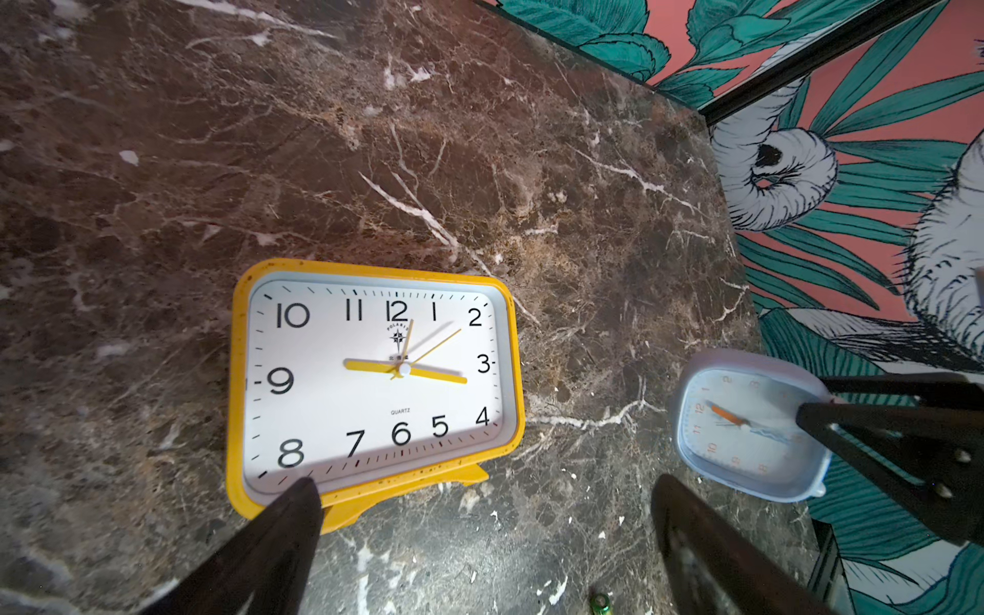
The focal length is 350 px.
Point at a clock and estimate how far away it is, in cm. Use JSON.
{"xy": [377, 387], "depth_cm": 17.3}
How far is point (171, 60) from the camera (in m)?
0.173
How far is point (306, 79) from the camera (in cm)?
21.2
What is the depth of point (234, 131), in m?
0.183
